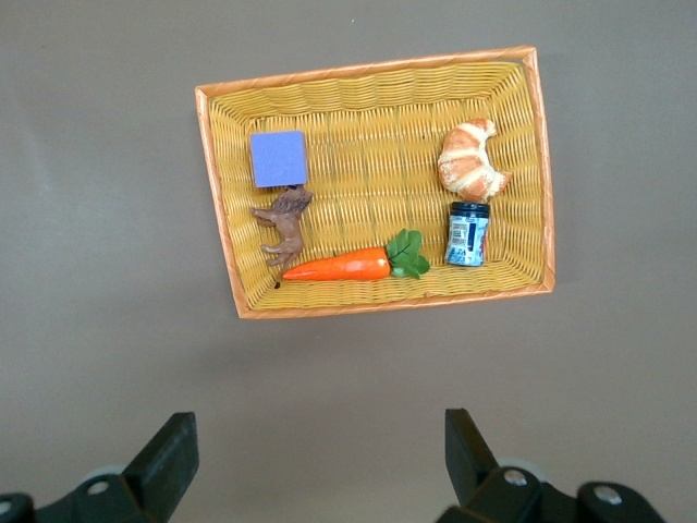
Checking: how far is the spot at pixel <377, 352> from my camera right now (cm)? Roughly 58 centimetres
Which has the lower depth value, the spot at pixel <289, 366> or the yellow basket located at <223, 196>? The yellow basket located at <223, 196>
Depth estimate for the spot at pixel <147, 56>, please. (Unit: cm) Roughly 54 centimetres
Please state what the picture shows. The picture shows a yellow woven basket holding several small items on a grey surface, with black gripper fingers in the foreground.
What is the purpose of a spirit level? A spirit level is used to check whether a surface is perfectly horizontal or vertical.
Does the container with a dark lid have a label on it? Yes, the container with the dark lid has a label on it.
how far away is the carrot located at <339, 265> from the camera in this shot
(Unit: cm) Roughly 55 centimetres
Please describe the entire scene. A rectangular yellow woven basket with a light brown rim rests on a plain grey surface. Inside it are a blue-purple block, a brown animal figurine, a carrot with green leaves, a croissant and a small labelled container with a dark lid. Two black gripper fingers are visible at the bottom of the view.
